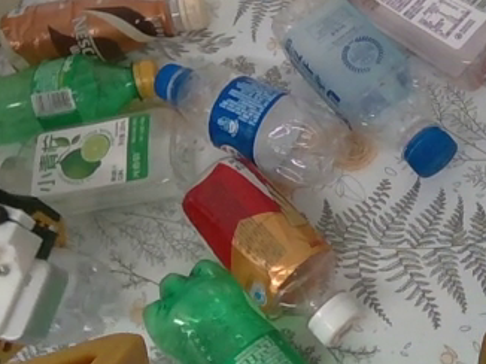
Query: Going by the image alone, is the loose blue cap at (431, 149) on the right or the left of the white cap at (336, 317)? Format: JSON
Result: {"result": "right"}
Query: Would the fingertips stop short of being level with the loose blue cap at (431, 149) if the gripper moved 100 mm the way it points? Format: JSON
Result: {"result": true}
